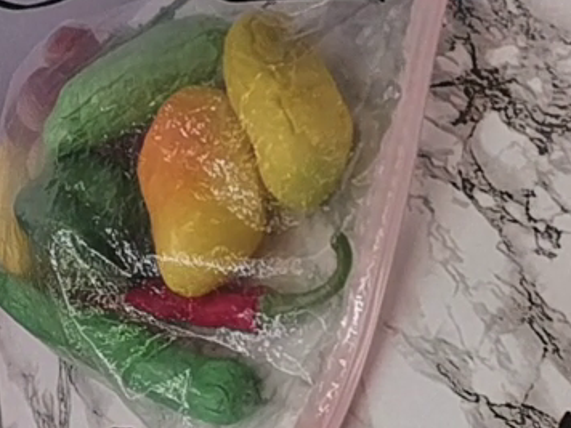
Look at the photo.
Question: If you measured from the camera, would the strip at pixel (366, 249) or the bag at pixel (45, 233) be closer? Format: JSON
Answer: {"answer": "strip"}

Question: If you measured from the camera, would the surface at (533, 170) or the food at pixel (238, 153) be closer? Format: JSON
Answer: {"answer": "surface at (533, 170)"}

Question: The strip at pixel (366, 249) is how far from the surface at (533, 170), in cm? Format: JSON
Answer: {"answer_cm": 7.2}

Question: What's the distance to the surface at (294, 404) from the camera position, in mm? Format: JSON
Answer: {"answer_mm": 221}

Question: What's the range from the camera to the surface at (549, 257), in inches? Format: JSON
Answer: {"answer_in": 7.0}

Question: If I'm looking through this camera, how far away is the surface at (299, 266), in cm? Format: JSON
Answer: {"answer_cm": 24.2}

